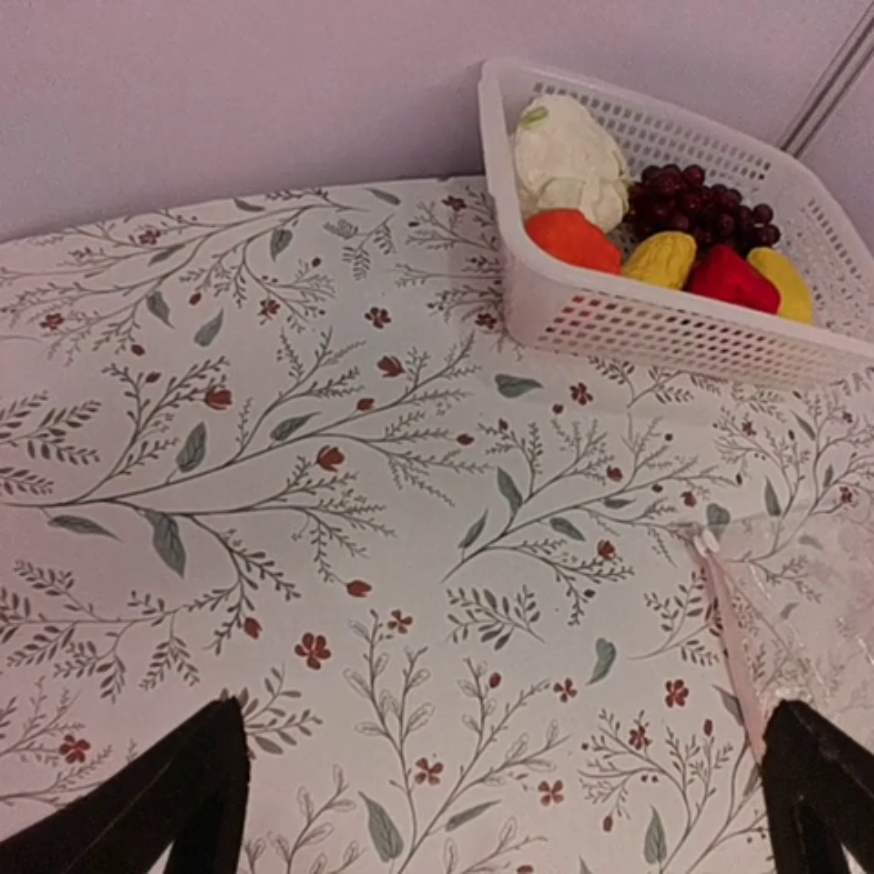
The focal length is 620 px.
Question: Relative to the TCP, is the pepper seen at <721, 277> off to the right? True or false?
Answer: True

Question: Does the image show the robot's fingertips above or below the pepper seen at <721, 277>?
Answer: Below

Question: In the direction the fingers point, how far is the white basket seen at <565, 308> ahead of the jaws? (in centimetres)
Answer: About 28.9 cm

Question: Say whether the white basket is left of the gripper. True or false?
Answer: False

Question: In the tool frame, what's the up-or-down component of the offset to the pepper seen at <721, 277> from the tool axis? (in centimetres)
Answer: 0.3 cm up

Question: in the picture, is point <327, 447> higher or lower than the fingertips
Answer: Higher

